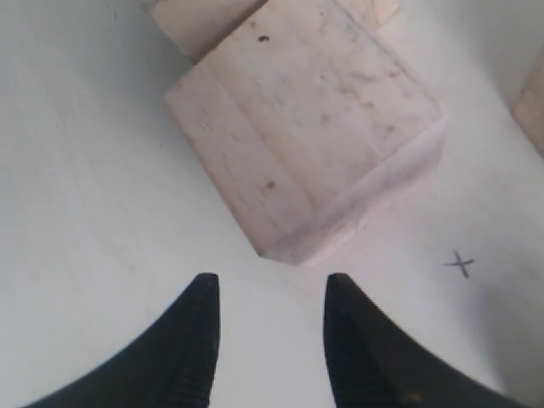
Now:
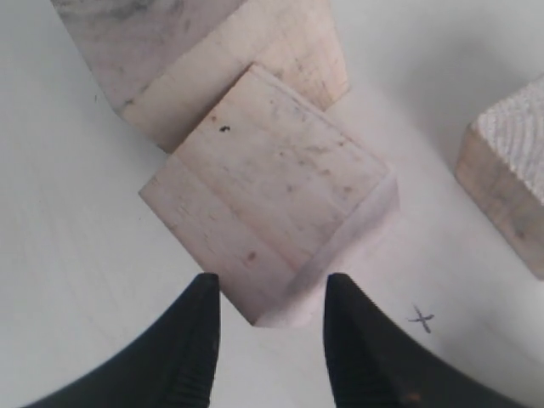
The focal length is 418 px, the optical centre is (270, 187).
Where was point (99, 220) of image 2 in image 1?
[116, 144]
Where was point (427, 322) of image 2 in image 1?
[466, 267]
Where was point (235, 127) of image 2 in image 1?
[276, 39]
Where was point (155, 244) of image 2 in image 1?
[175, 172]
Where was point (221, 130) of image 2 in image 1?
[259, 39]
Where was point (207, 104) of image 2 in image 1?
[245, 10]
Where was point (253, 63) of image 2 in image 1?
out of view
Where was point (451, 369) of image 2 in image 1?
on the gripper
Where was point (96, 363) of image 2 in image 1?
[111, 288]
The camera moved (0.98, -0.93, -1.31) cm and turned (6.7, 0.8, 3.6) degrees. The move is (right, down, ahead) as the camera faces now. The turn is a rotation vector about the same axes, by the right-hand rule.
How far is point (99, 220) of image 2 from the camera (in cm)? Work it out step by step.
Match in image 1: (116, 144)
Lens distortion: small
Without the rotation = (116, 144) rotated by (-6.7, -0.8, -3.6) degrees = (109, 203)
Disparity in y = 203 − 220 = -17 px
Pixels from centre = 203 − 187 = 16 px
Depth = (focal length × move down − pixels from centre × move ahead) / disparity = (418 × (-0.93) − 16 × (-1.31)) / (-17) = (-388.74 − (-20.96)) / (-17) = -367.78 / (-17) = 21.6 cm
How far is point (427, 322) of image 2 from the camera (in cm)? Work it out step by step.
Match in image 1: (466, 267)
Lens distortion: small
Without the rotation = (466, 267) rotated by (-6.7, -0.8, -3.6) degrees = (471, 306)
Disparity in x = 471 − 427 = 44 px
Pixels from centre = 471 − 270 = 201 px
Depth = (focal length × move right − pixels from centre × move ahead) / disparity = (418 × 0.98 − 201 × (-1.31)) / 44 = (409.64 − (-263.31)) / 44 = 672.95 / 44 = 15.3 cm
